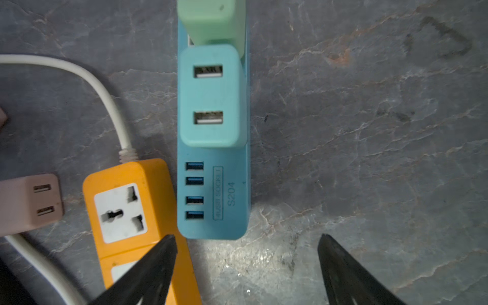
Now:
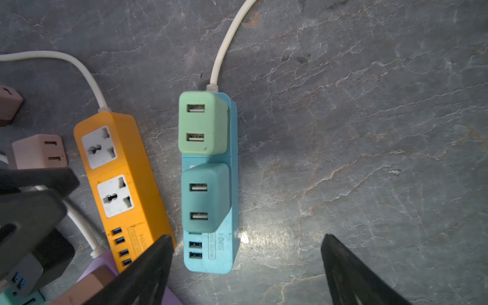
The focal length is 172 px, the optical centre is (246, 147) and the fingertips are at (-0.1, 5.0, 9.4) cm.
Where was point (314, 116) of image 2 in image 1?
[414, 191]
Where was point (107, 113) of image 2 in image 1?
[136, 164]
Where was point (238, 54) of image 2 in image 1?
[319, 98]
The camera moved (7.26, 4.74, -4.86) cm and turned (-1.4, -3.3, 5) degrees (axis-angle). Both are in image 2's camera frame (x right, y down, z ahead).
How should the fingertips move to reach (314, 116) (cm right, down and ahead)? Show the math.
In image 1: (414, 191)
Lens distortion: small
Without the rotation = (414, 191) rotated by (1.4, 3.3, -5) degrees = (437, 173)
Parallax in x = 437 - 314 = 123 px
Pixels from centre = 437 - 246 = 191 px
Depth = (focal length * move right - pixels from centre * move ahead) / parallax = (172 * 7.26 - 191 * (-4.86)) / 123 = (1248.72 - (-928.26)) / 123 = 2176.98 / 123 = 17.7 cm
Right of the camera ~ 7.0 cm
Down from the camera ~ -3.0 cm
Offset = (right, down, depth) - fingertips = (7.0, -3.0, 17.7) - (-0.1, 5.0, 9.4) = (7.1, -8.0, 8.3) cm
Would the fingertips close on that exact spot? no
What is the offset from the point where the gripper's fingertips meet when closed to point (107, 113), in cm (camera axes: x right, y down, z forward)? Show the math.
In image 1: (136, 164)
Lens distortion: small
Without the rotation = (136, 164) rotated by (1.4, 3.3, -5) degrees = (151, 168)
Parallax in y = 168 - 113 = 55 px
Pixels from centre = 168 - 147 = 21 px
Depth = (focal length * move down - pixels from centre * move ahead) / parallax = (172 * 4.74 - 21 * (-4.86)) / 55 = (815.28 - (-102.06)) / 55 = 917.34 / 55 = 16.7 cm
Right of the camera ~ -13.5 cm
Down from the camera ~ -3.1 cm
Offset = (right, down, depth) - fingertips = (-13.5, -3.1, 16.7) - (-0.1, 5.0, 9.4) = (-13.4, -8.1, 7.3) cm
Would the fingertips close on that exact spot? no
